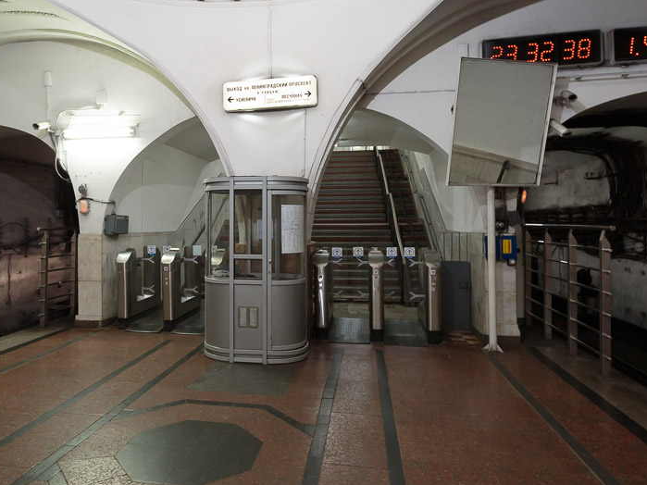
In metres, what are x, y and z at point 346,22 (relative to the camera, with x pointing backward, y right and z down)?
(-5.78, 0.27, -2.88)

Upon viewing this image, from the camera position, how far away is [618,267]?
1181 cm

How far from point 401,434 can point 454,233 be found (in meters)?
5.18

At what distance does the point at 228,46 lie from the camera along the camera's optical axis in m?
5.91

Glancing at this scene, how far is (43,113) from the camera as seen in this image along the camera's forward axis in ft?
22.6

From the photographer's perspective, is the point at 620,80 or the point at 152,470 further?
the point at 620,80

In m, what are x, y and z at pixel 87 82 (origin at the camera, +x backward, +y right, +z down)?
(-6.84, -3.94, -2.65)

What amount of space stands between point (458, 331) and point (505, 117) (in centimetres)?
348

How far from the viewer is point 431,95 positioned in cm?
666

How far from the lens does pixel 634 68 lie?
247 inches

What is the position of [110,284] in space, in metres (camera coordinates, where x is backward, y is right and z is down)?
(-7.48, -3.78, 0.74)

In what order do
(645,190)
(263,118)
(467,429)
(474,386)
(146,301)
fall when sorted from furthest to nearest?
(645,190) → (146,301) → (263,118) → (474,386) → (467,429)

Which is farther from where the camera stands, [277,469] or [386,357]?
[386,357]

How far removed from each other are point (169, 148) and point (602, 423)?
8422mm

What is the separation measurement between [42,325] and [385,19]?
7.17 meters

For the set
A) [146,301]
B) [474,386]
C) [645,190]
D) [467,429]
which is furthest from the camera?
[645,190]

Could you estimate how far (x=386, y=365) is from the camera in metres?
5.76

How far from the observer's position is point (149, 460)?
10.6ft

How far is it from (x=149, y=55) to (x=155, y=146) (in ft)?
7.27

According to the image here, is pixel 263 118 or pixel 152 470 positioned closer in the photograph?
pixel 152 470

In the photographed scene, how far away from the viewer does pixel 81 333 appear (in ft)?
22.4

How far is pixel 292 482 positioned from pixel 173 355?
327 cm

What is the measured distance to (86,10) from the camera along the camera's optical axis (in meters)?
5.40
